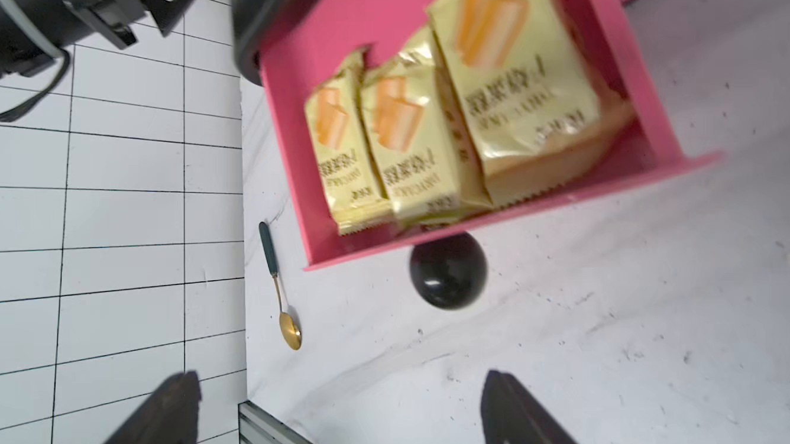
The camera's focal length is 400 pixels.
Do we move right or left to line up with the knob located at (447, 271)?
right
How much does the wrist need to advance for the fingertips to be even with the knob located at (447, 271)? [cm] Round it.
6 cm
